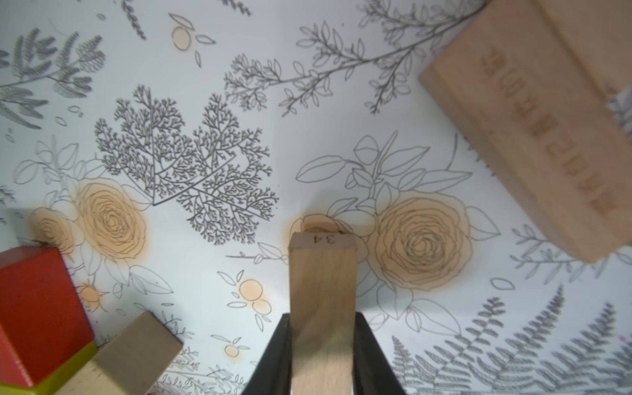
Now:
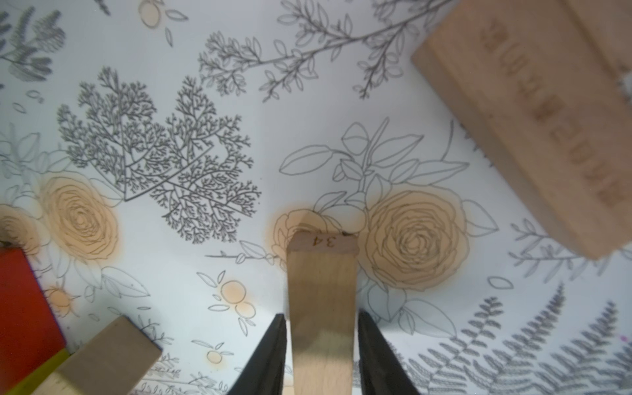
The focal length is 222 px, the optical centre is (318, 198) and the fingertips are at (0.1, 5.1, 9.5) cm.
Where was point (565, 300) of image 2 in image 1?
[564, 301]
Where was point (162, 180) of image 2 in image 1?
[188, 186]
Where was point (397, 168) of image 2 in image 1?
[405, 177]
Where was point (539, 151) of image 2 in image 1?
[536, 163]
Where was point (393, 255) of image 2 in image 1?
[401, 257]
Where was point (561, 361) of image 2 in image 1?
[562, 360]
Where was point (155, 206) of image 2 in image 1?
[181, 210]
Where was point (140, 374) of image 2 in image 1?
[164, 365]
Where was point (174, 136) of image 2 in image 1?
[200, 147]
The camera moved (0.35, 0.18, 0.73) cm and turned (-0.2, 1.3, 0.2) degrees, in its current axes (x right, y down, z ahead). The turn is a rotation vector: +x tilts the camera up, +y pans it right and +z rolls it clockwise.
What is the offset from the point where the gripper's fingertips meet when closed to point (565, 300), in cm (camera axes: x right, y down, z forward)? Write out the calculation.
Match in image 1: (564, 301)
Lens distortion: small
With the camera's turn undone = (564, 301) rotated by (0.2, -1.3, -0.2) degrees = (553, 297)
Parallax in x = 553 - 565 = -12 px
Pixels from centre = 553 - 318 = 235 px
Depth = (focal length * move right - pixels from centre * move ahead) / parallax = (222 * 0.35 - 235 * 0.73) / (-12) = (77.7 - 171.55) / (-12) = -93.85 / (-12) = 7.8 cm
Right of the camera ≈ 8.7 cm
Down from the camera ≈ 3.4 cm
From the fingertips = (right, down, depth) - fingertips = (8.7, 3.4, 7.8) - (0.1, 5.1, 9.5) = (8.6, -1.7, -1.7) cm
Between the fingers? no
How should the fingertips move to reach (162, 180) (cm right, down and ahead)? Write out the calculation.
Match in image 1: (188, 186)
Lens distortion: small
With the camera's turn undone = (188, 186) rotated by (0.2, -1.3, -0.2) degrees = (181, 186)
Parallax in x = 181 - 162 = 19 px
Pixels from centre = 181 - 318 = -137 px
Depth = (focal length * move right - pixels from centre * move ahead) / parallax = (222 * 0.35 - (-137) * 0.73) / 19 = (77.7 - (-100.01)) / 19 = 177.71 / 19 = 9.4 cm
Right of the camera = (x - centre x) * depth / focal length = (162 - 318) * 9.4 / 222 = -6.6 cm
Down from the camera = (y - centre y) * depth / focal length = (180 - 198) * 9.4 / 222 = -0.8 cm
From the fingertips = (right, down, depth) - fingertips = (-6.6, -0.8, 9.4) - (0.1, 5.1, 9.5) = (-6.7, -5.9, -0.1) cm
Between the fingers? no
